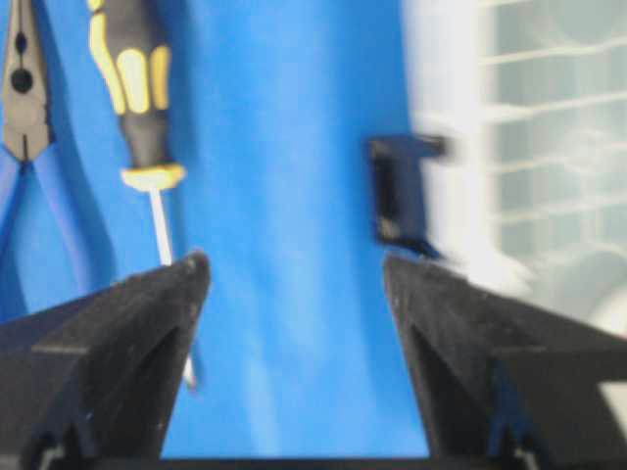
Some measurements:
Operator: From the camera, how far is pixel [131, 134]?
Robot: 0.235 metres or so.
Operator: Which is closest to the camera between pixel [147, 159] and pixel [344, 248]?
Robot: pixel [147, 159]
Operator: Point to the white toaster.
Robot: This photo doesn't show any white toaster.
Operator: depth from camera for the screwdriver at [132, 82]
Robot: That's 0.226 metres.
